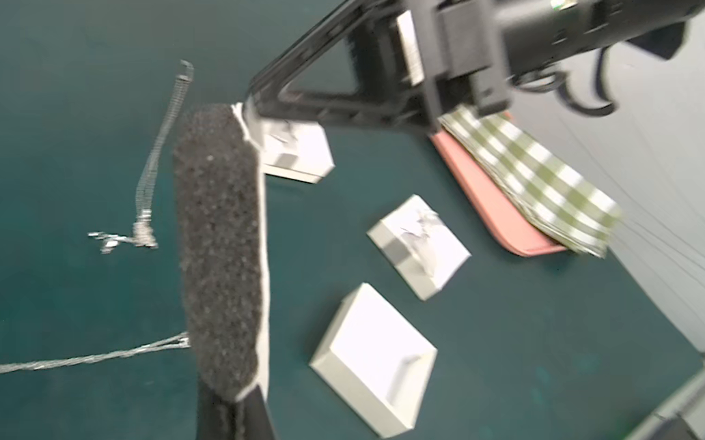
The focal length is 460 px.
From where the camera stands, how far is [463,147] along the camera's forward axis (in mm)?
671

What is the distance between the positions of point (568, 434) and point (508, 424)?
0.07m

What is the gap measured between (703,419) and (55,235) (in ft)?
2.26

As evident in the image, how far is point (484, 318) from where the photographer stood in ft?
1.68

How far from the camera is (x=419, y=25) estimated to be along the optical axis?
20.6 centimetres

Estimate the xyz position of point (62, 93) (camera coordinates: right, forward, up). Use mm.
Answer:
(-244, 336, 100)

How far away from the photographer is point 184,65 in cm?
44.5

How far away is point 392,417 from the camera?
354mm

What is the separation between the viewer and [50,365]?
246 mm

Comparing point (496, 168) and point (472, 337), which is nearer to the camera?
point (472, 337)

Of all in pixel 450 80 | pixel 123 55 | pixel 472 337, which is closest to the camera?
pixel 450 80

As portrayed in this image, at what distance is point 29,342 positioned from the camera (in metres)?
0.24

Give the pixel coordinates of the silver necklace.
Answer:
(43, 365)

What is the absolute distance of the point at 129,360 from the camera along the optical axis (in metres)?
0.28

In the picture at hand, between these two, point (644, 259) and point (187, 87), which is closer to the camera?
point (187, 87)

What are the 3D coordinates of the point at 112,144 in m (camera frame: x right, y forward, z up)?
(-0.198, 0.344, 0.058)

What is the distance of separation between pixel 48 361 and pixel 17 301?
40mm

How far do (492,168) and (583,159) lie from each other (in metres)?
0.22
